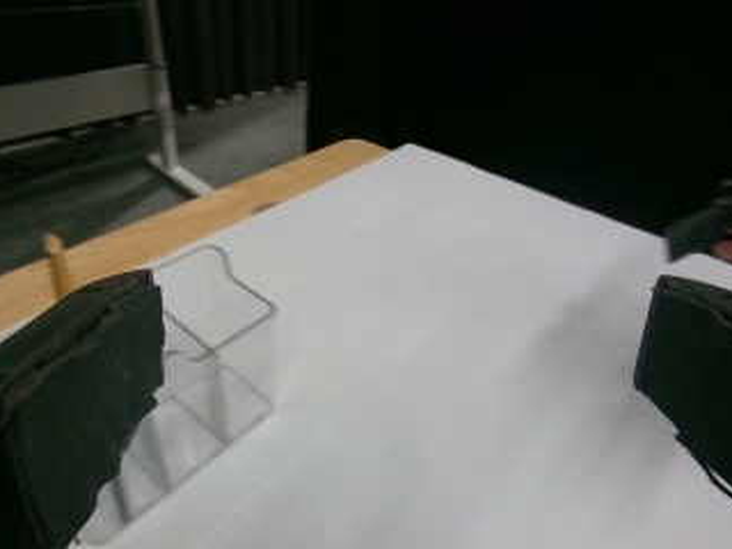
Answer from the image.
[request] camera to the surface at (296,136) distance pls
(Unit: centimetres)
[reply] 223.5 cm
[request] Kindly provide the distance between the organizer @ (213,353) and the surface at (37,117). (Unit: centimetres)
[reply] 159.2 cm
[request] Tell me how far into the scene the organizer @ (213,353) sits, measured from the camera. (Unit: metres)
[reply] 0.250 m
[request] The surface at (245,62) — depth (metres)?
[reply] 2.395 m
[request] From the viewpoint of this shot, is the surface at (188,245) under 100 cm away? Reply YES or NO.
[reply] YES
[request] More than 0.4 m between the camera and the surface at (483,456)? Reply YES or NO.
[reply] NO
